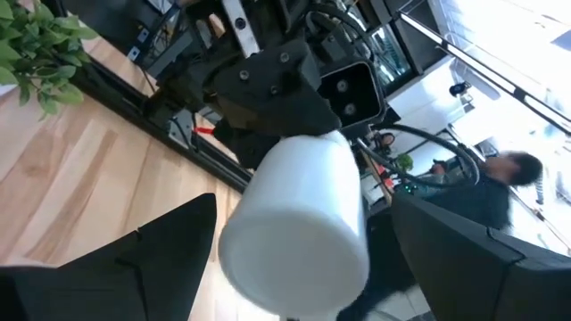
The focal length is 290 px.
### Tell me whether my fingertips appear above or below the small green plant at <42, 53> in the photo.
below

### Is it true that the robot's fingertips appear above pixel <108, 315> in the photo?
yes

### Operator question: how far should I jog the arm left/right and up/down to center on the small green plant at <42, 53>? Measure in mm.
259 left, 53 up

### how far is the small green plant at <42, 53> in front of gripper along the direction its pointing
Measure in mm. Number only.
218

